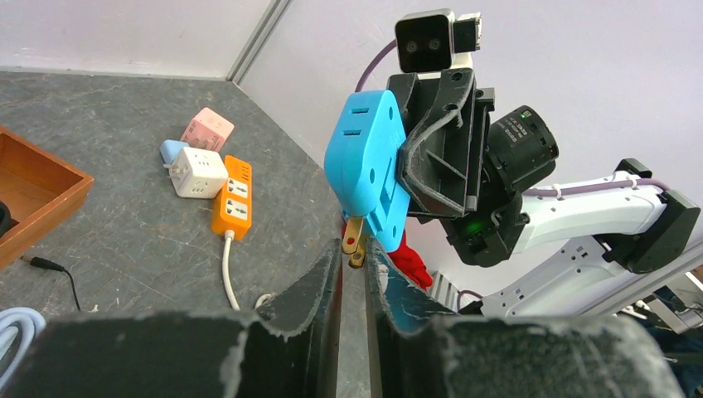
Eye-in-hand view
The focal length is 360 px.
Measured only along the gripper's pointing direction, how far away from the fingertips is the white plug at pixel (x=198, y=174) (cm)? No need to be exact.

27 cm

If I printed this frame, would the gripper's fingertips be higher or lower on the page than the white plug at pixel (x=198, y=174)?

lower

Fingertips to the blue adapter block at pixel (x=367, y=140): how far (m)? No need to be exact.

0.04 m

